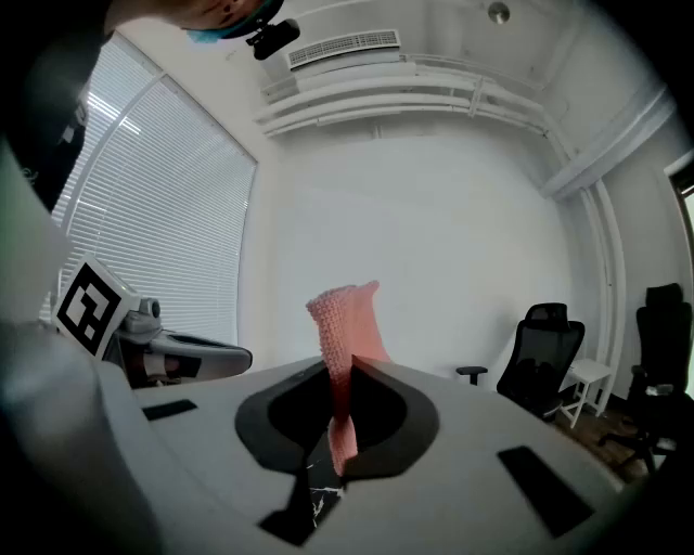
| the point at x=402, y=395 depth (centimeters) | 5 |
| measured depth of the point at x=295, y=358 (centimeters) | 123 |
| depth reading for the point at x=290, y=237 (centimeters) | 138 |
